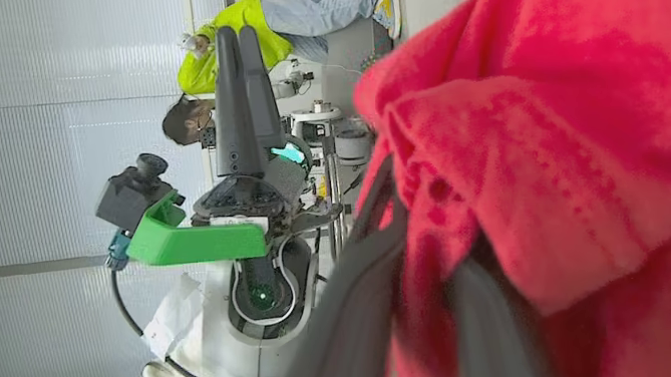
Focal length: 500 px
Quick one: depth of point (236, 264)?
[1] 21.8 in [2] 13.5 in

2

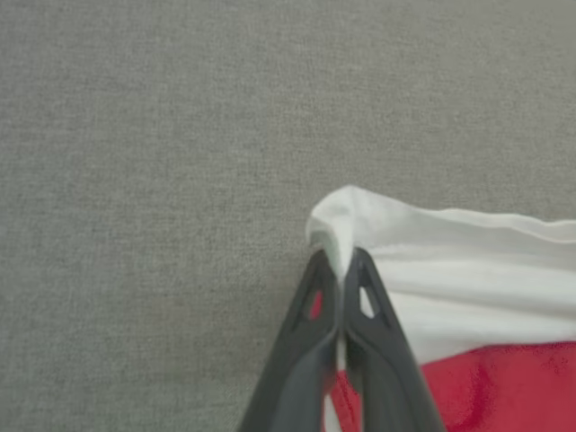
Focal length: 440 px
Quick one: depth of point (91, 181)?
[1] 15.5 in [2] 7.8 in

2

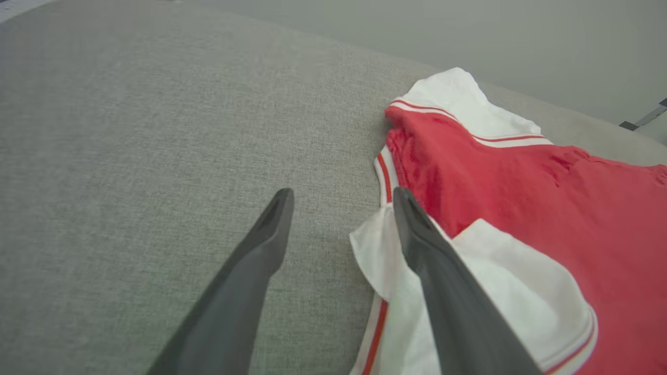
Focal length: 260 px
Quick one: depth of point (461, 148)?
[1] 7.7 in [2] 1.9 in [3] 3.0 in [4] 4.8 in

1

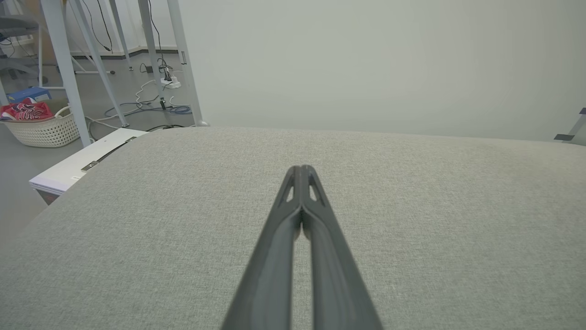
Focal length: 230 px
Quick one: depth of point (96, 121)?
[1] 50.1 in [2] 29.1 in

1

